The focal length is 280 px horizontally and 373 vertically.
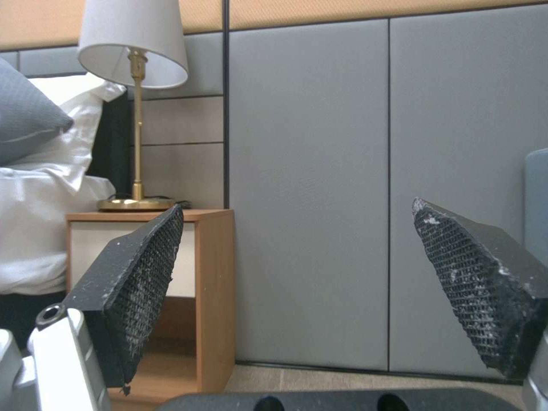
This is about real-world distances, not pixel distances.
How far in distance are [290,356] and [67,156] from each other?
86.4 cm

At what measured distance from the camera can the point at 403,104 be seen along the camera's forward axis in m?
0.88

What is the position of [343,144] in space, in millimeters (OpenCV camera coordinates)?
(235, -155, 927)

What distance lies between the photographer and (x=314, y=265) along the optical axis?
0.98 metres

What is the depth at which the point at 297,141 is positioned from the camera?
946 mm

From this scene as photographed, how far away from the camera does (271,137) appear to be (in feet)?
3.14

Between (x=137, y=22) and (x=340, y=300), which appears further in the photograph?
(x=340, y=300)

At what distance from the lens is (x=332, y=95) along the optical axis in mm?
905

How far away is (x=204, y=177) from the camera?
1.01 m

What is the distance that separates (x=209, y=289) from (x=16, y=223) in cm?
45.6

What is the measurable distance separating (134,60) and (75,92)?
0.19 metres

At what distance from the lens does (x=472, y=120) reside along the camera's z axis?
85.7 centimetres

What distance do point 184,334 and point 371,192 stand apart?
76.4 centimetres

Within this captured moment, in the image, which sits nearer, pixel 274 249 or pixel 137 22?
pixel 137 22

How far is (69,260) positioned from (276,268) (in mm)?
618

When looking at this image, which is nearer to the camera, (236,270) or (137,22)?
(137,22)

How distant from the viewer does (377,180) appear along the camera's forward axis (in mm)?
927

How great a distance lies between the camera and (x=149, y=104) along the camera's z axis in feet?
3.30

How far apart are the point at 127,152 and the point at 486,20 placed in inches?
47.33

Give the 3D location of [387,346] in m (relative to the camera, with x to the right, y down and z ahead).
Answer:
(0.399, 0.369, 0.967)

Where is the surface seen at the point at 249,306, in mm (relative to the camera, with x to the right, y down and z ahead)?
(-89, 281, 1031)
